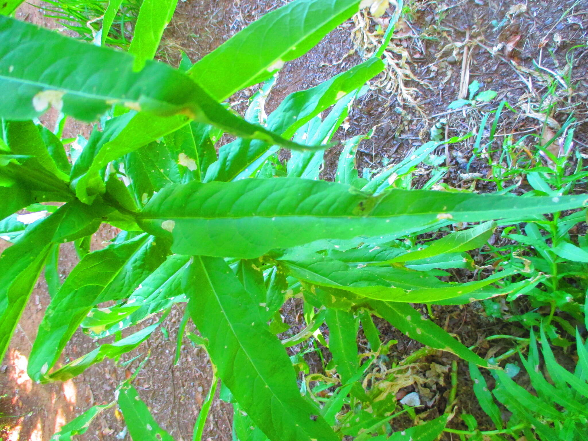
The camera sees the dry stick at (464, 69) at a depth of 21.0 inches.
Looking through the camera, the leafy plant at (474, 96) is about 20.6 inches away.
The longest side of the leafy plant at (474, 96) is approximately 2.2 inches.
At full length, the dry stick at (464, 69) measures close to 3.3 inches.
